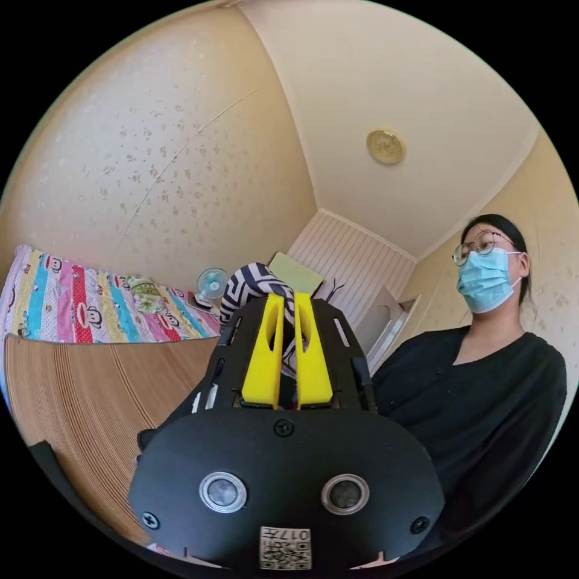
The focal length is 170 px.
(1) Work out how far the surface at (323, 231) is from the camera's viewpoint. Answer in m. Format: JSON
Solution: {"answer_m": 3.34}
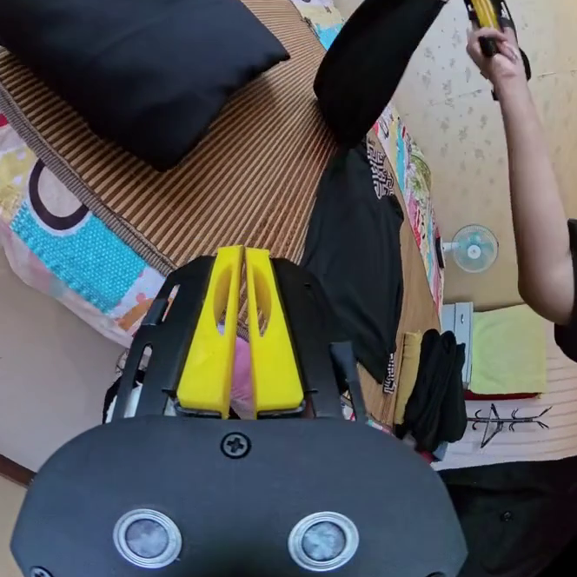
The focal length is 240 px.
(2) Work out how far the surface at (159, 99) is from the camera's viewpoint. Answer in m. Format: JSON
Solution: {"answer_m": 0.13}
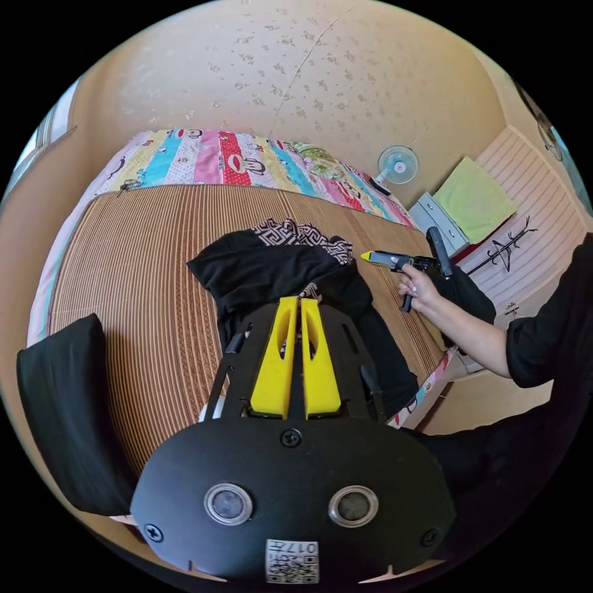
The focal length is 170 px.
(3) Work out how far the surface at (248, 151) is from the camera's viewpoint. Answer in m. Format: JSON
Solution: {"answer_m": 0.76}
